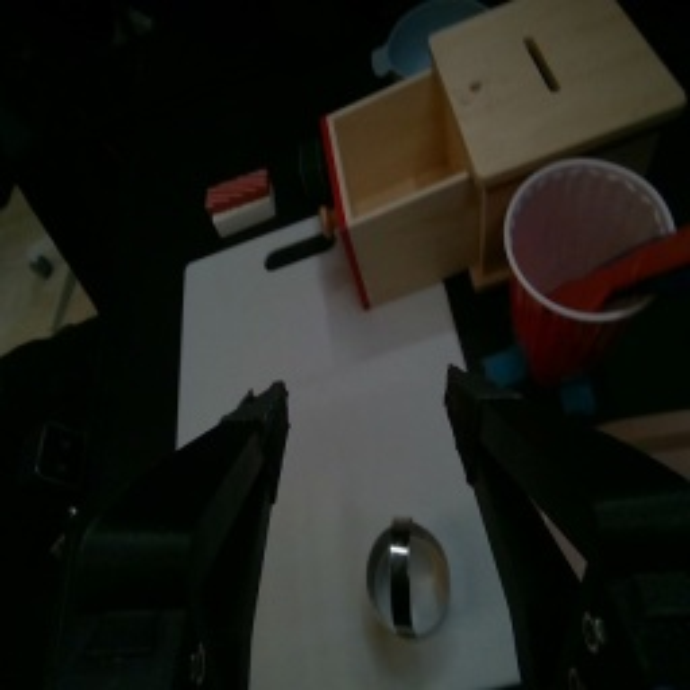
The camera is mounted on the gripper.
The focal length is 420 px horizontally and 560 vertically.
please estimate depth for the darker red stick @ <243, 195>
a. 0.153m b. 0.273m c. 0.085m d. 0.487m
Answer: d
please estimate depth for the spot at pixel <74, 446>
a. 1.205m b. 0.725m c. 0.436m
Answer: c
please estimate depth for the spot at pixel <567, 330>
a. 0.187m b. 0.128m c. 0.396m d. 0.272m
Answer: d
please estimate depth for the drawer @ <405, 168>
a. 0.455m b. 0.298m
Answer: a
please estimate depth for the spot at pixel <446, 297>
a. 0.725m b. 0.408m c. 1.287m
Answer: b
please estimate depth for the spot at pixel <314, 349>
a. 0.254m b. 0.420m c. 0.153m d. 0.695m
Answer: b
